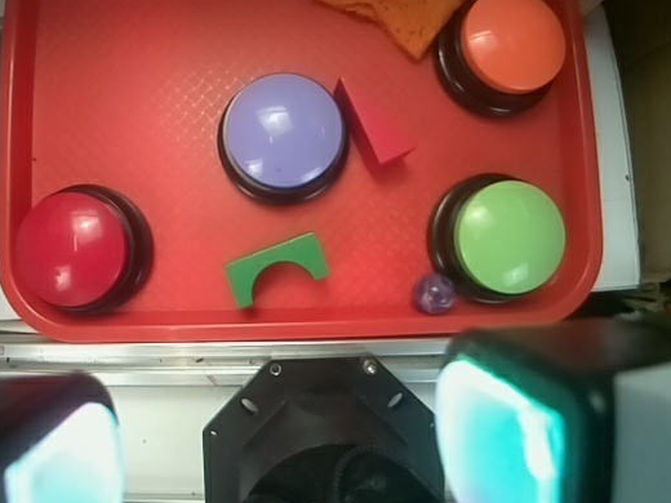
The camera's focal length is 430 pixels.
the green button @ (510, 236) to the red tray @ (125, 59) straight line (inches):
11.1
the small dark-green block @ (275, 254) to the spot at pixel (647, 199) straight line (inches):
12.1
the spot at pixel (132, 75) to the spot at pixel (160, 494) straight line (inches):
11.3
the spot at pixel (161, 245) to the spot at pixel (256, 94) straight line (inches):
4.6
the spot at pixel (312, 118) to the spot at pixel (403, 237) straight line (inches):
4.0
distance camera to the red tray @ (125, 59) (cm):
27.5
